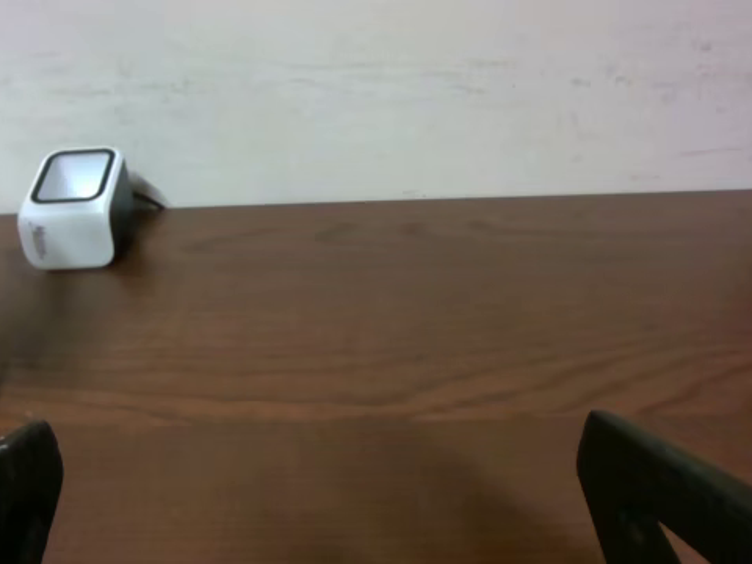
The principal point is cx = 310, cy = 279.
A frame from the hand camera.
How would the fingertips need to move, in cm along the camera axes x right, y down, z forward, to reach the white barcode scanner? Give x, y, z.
[-21.7, -9.6, 37.6]
